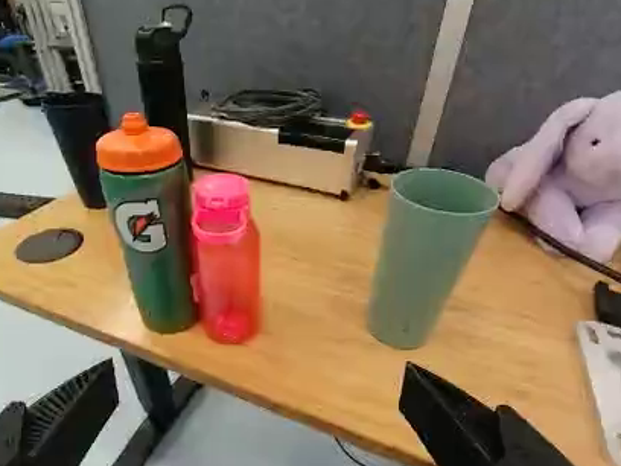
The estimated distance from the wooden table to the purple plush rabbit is 430mm.
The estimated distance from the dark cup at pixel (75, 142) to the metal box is 315mm.
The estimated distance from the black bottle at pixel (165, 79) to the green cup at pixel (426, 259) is 474mm.
